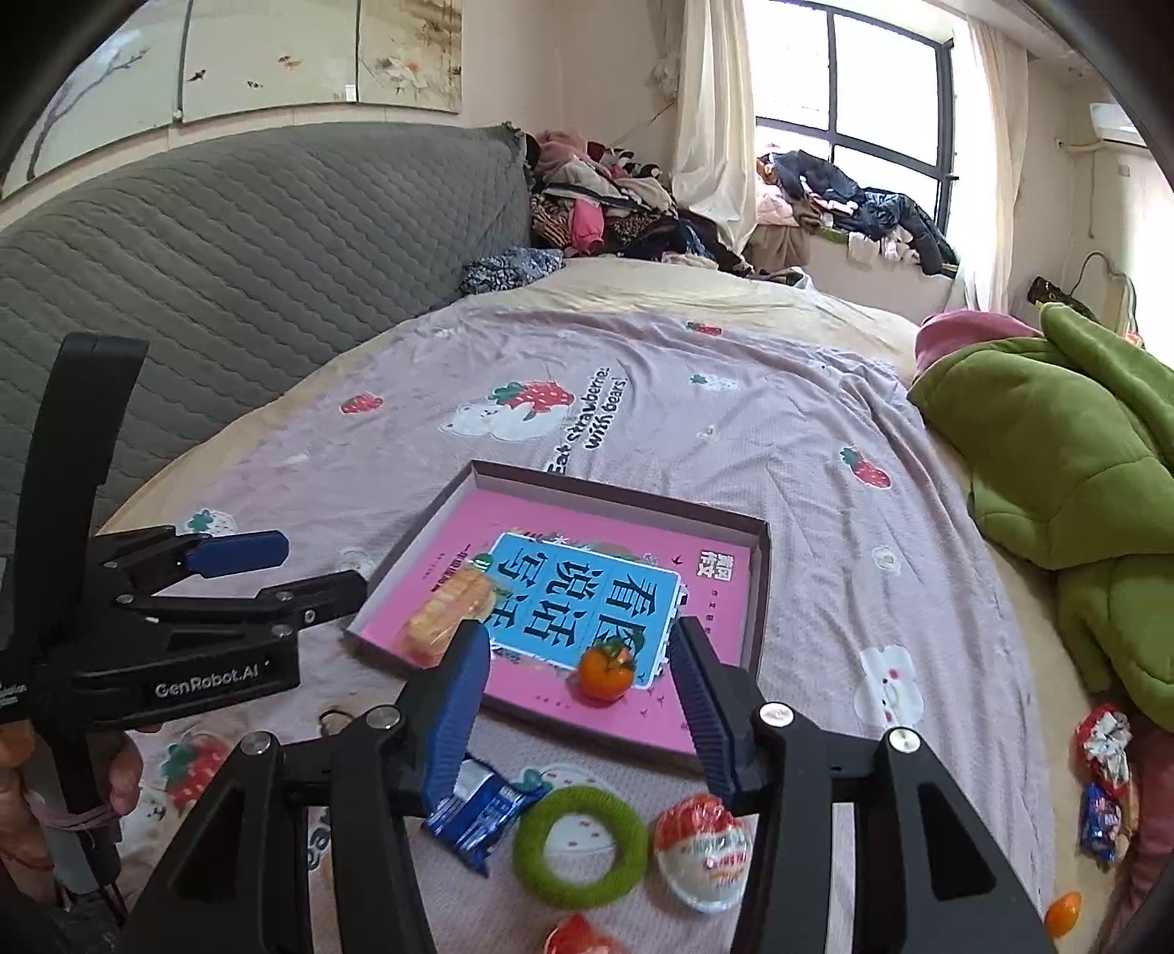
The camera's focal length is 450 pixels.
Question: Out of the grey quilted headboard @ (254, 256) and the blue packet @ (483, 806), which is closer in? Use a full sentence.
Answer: In the depth comparison of the grey quilted headboard @ (254, 256) and the blue packet @ (483, 806), the closer one is the blue packet.

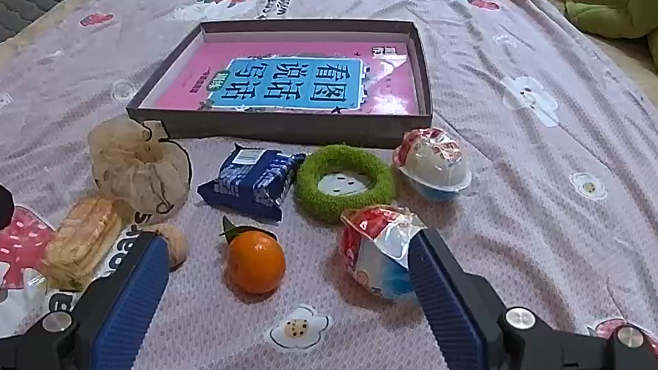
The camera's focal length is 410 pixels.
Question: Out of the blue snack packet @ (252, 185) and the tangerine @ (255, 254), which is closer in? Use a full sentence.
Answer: In the depth comparison of the blue snack packet @ (252, 185) and the tangerine @ (255, 254), the closer one is the tangerine.

